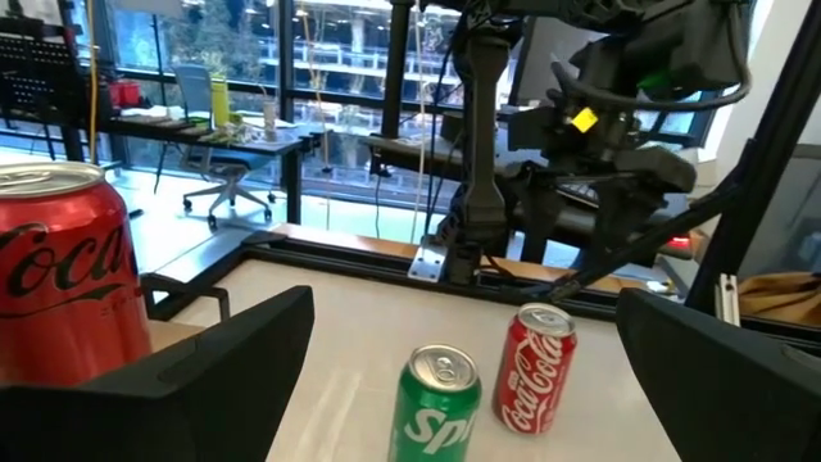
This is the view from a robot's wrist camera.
In the real scene, the green can at pixel column 440, row 385 and the red can at pixel column 540, row 344 are separated by 121 mm, point to point.
A gripper closing on the red can at pixel column 540, row 344 needs an opening of about 60 mm.
In this image, the depth of the red can at pixel column 540, row 344 is roughly 373 mm.
Based on the photo, the length of the red can at pixel column 540, row 344 is estimated at 129 mm.
The range from the camera to the green can at pixel column 440, row 385 is 298 mm.
